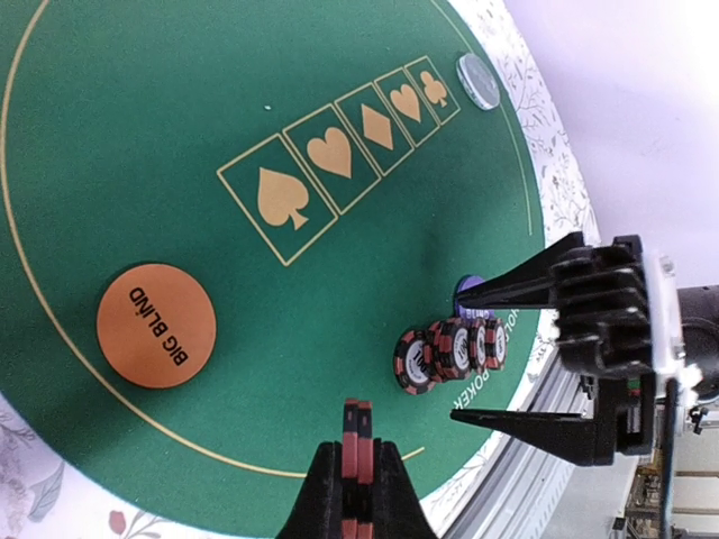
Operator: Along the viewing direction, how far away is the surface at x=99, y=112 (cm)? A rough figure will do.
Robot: I'd say 13 centimeters.
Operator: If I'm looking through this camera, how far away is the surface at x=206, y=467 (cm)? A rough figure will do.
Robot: It's 14 centimeters away.
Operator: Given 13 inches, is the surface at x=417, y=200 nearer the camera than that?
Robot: Yes.
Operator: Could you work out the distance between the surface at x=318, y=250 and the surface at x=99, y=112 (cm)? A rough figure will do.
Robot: 12 centimeters or so.
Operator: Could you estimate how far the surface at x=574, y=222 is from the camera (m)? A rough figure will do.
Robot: 0.46 meters or so.
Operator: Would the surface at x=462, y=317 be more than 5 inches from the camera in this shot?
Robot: Yes.
